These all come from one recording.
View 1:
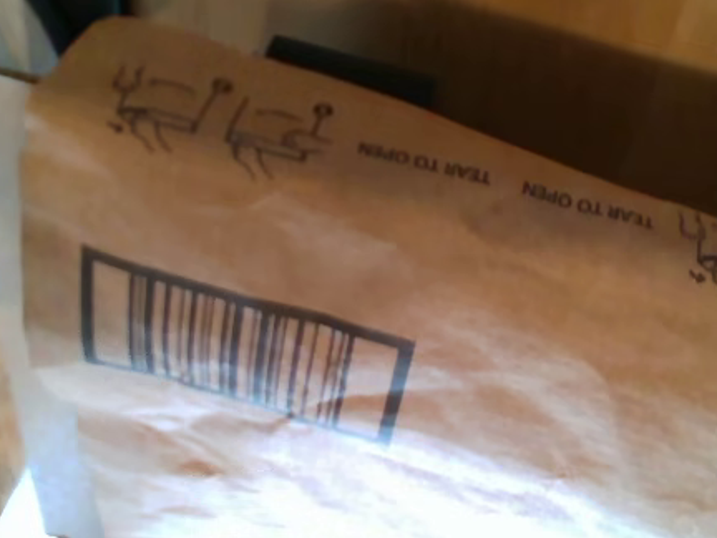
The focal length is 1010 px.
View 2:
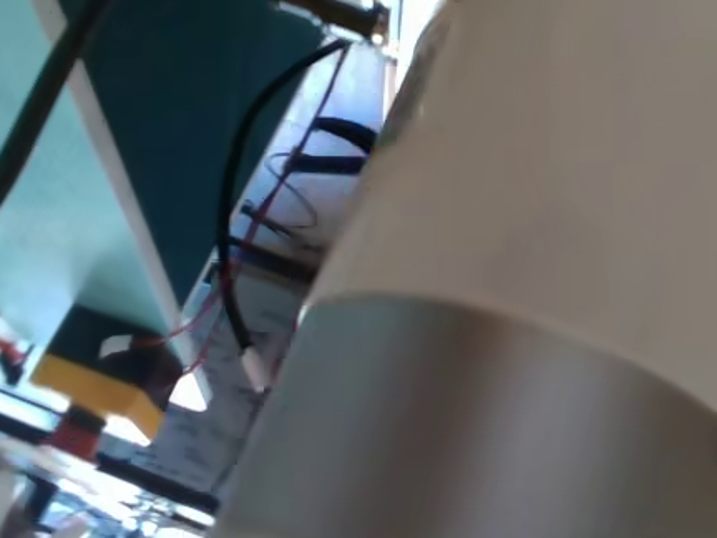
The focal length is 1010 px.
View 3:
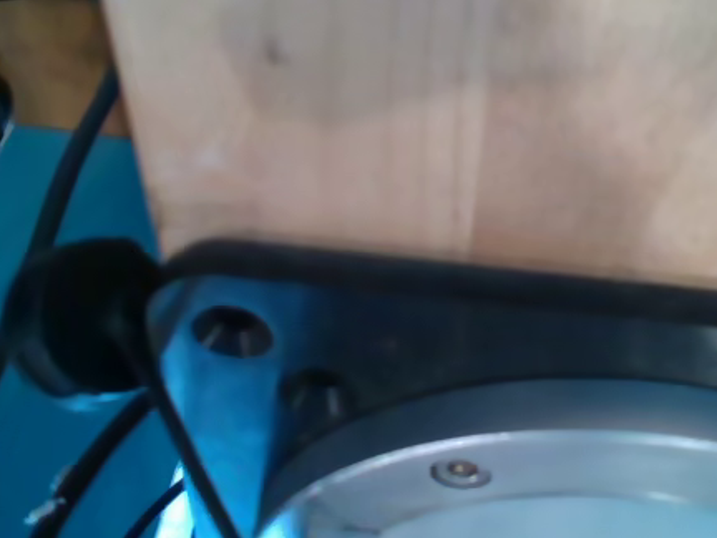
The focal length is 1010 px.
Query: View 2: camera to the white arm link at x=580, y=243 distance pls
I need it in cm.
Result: 15.9
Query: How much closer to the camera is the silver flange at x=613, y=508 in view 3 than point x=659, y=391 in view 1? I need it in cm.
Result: 6.8
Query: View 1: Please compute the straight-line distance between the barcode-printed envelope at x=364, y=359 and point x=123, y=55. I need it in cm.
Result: 8.2
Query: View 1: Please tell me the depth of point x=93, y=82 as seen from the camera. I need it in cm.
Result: 20.7
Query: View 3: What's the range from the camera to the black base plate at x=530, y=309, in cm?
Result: 13.4
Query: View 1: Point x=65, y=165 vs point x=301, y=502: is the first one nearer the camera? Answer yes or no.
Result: yes
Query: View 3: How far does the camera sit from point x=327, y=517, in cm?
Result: 15.8
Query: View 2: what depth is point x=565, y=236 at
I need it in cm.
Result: 16.0
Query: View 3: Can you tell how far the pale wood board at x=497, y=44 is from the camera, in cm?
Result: 11.0
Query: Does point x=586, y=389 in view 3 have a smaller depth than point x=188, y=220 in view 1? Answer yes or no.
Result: yes
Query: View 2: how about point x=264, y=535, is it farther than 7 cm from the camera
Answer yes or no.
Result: yes
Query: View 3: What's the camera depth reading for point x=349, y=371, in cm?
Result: 15.0
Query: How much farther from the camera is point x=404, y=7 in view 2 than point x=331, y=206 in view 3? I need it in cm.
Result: 8.9
